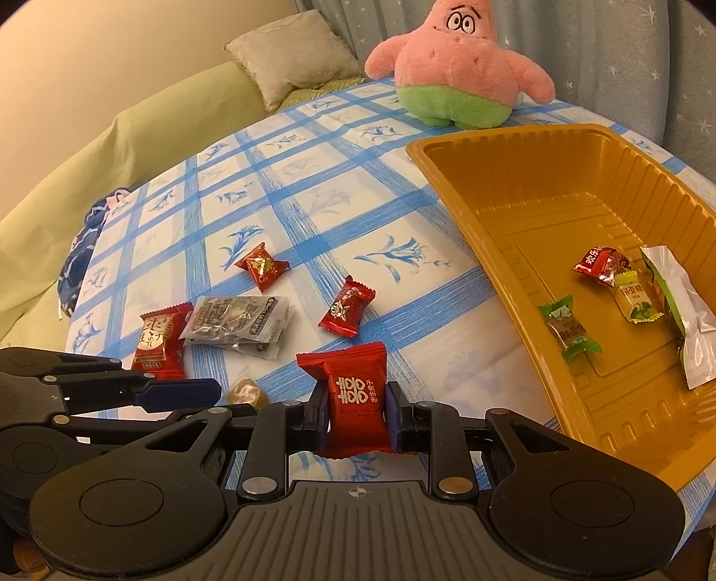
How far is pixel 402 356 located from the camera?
0.676ft

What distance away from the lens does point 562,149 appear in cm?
24.0

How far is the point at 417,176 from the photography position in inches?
13.12

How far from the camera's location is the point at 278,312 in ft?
0.753

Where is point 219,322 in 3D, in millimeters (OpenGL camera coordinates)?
(-99, -9, -229)

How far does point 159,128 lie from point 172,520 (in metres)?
1.486

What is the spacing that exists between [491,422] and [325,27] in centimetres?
157.4

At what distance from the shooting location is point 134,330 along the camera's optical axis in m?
0.279

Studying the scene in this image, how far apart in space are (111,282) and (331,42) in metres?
1.291

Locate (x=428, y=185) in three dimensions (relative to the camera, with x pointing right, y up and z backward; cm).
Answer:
(7.2, 12.5, -31.7)

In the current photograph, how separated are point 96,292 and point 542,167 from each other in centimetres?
53.5

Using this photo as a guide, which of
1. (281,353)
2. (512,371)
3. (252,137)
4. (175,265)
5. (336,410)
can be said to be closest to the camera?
(336,410)

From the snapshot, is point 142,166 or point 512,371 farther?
point 142,166

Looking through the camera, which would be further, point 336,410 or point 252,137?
point 252,137

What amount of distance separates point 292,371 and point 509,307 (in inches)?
5.62

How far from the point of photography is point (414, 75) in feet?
1.117

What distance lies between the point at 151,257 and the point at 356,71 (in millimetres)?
1198

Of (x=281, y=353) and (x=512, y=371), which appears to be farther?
(x=281, y=353)

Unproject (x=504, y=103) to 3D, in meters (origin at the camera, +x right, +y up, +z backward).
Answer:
(0.186, 0.259, -0.333)

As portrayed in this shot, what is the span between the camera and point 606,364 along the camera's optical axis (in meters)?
0.161

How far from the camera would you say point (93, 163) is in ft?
3.229

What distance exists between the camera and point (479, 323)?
8.21 inches

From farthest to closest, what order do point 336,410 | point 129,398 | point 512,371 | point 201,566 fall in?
1. point 512,371
2. point 129,398
3. point 336,410
4. point 201,566
